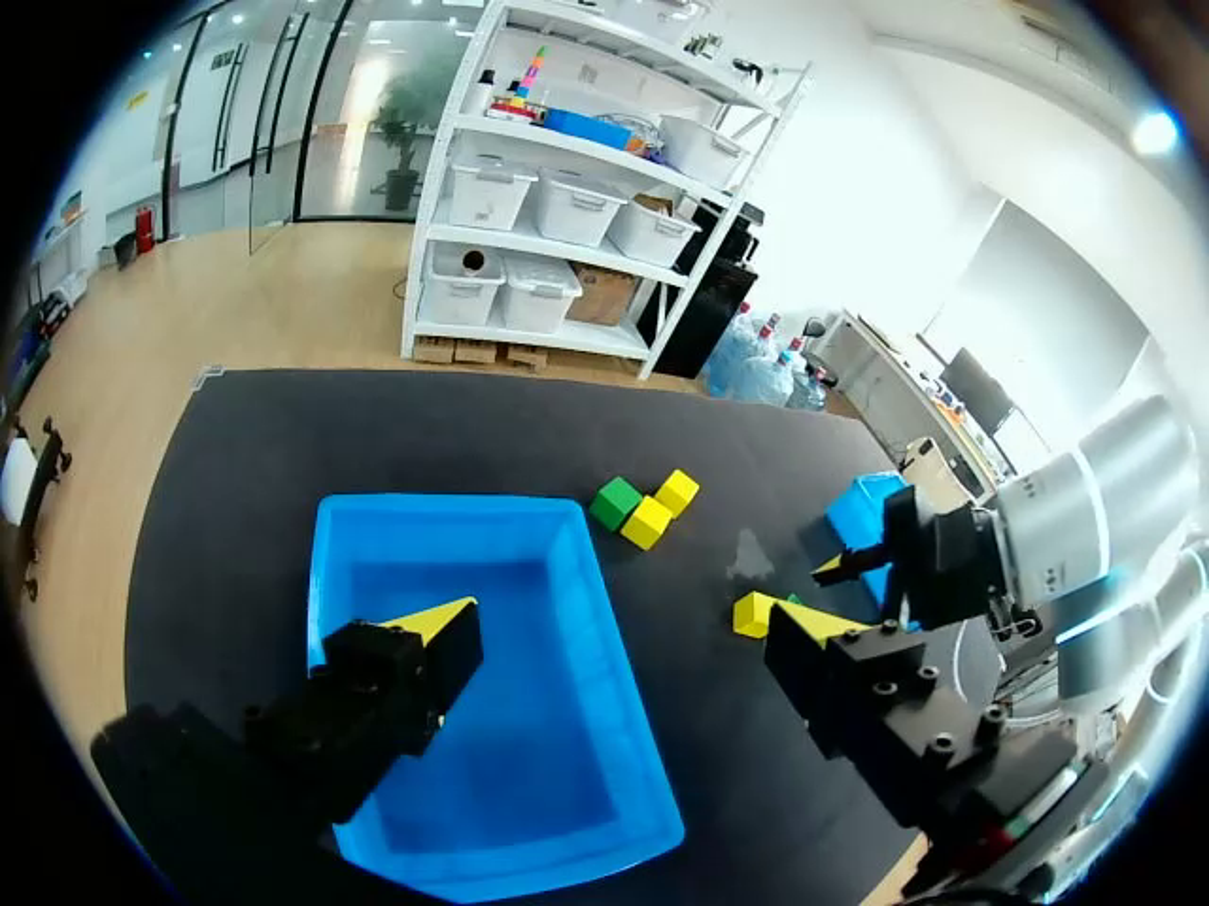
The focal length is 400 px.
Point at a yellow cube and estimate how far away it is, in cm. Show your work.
Location: (648, 520)
Opposite edges: (633, 543), (661, 504)
Apparent span = sqrt((661 - 633)^2 + (543 - 504)^2) = 48 px
Actual span ≈ 4.1 cm
Distance from the camera = focal length * actual span / apparent span = 400 * 4.1 / 48 = 34.2 cm
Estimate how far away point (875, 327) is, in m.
2.41
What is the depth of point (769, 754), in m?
0.25
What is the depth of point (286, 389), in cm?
28.7
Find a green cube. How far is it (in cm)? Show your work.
Location: (618, 499)
Opposite edges: (599, 519), (630, 483)
Apparent span = sqrt((630 - 599)^2 + (519 - 483)^2) = 48 px
Actual span ≈ 4.1 cm
Distance from the camera = focal length * actual span / apparent span = 400 * 4.1 / 48 = 34.2 cm
